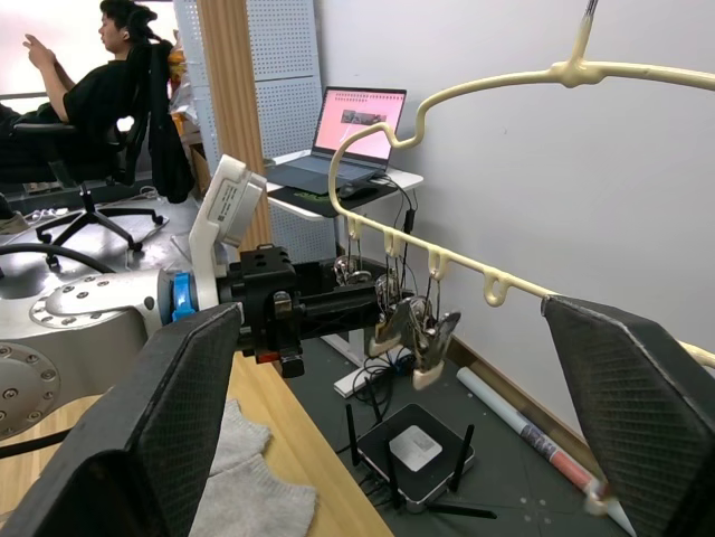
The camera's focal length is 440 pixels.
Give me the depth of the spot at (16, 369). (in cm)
19.1 cm
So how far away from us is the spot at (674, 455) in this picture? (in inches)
2.5 in
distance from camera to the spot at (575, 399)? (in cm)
9.5 cm
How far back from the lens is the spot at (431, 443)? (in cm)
108.5 cm
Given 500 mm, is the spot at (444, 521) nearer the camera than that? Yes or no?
no
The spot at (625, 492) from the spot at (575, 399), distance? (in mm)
22 mm
